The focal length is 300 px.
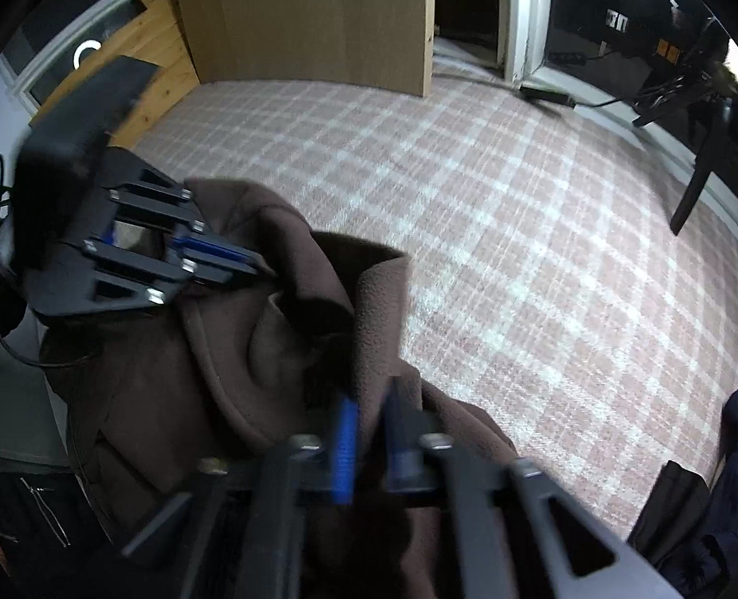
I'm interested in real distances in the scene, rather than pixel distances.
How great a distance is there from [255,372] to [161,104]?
65.7cm

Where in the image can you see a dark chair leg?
(696, 186)

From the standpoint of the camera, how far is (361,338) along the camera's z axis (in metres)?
0.106

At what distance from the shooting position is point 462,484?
5.8 cm

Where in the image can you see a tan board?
(316, 30)

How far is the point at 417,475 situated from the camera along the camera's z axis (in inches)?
2.62

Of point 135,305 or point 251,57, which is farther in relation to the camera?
point 251,57

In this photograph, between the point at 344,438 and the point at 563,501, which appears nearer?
the point at 563,501

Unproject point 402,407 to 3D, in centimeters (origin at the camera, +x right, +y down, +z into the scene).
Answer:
(1.1, 3.5, 9.2)

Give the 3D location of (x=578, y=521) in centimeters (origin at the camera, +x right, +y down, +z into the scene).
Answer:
(4.8, 5.1, 4.1)

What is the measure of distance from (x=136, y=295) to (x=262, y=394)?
0.077 m

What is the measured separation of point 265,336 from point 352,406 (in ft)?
0.250

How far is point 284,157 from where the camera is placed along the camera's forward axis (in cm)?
28.9

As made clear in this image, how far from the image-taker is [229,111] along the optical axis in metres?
0.366

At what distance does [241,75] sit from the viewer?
0.407m

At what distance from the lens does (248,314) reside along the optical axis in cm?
15.8

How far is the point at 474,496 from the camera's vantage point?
2.12 inches

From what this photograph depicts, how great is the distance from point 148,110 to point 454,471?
74.0 centimetres

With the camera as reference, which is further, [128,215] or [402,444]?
[128,215]
